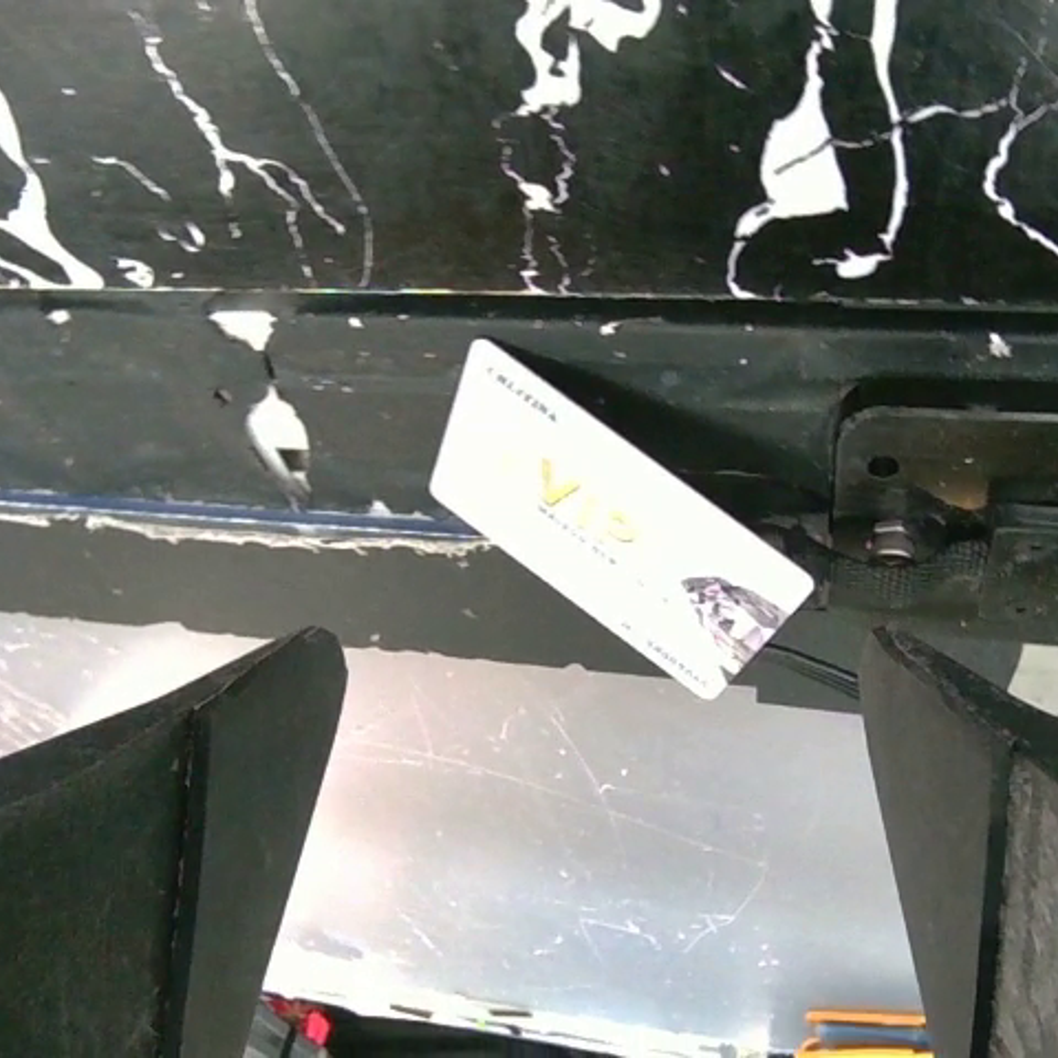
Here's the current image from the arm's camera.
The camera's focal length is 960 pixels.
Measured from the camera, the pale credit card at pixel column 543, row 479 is 21.1 centimeters away.
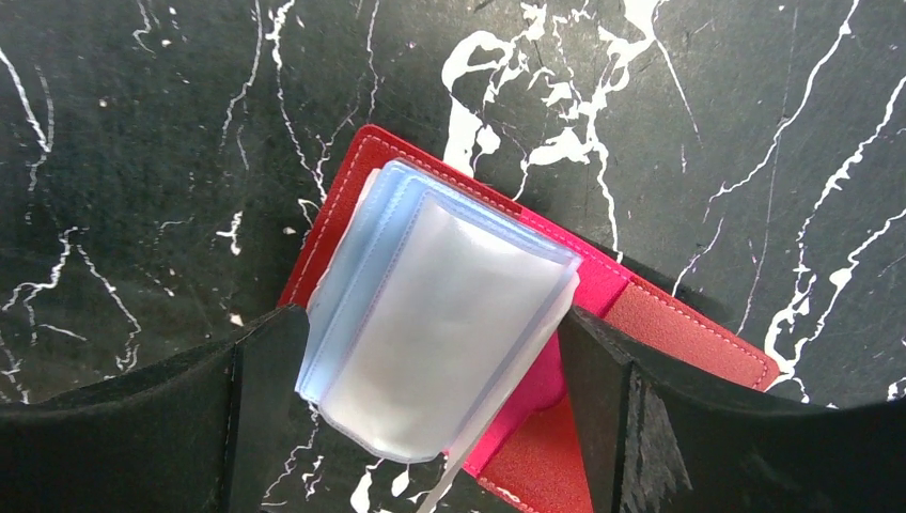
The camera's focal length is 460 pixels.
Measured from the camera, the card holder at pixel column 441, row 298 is 14.5 centimeters away.
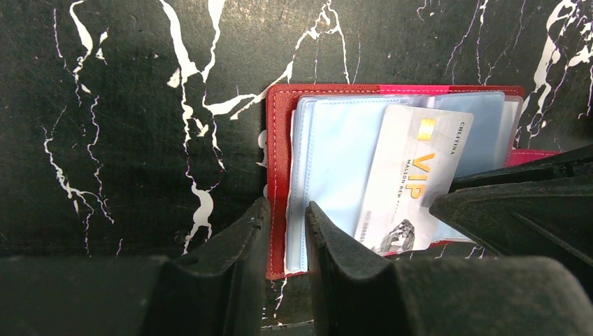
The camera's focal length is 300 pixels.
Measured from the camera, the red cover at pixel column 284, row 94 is 13.6 centimeters away.
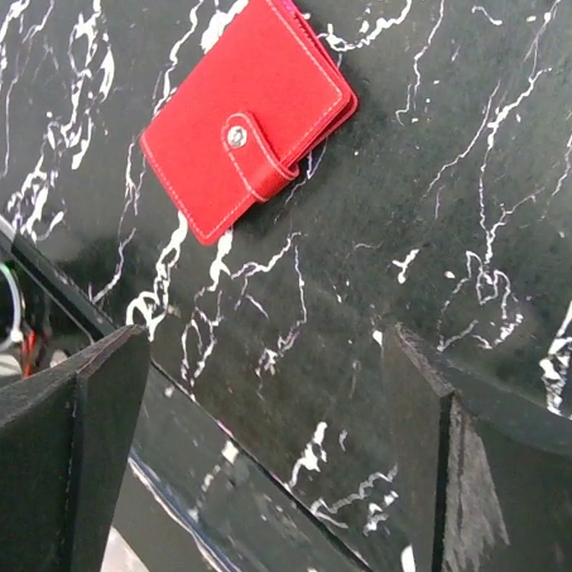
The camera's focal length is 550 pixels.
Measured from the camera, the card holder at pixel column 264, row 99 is 24.3 centimeters away.
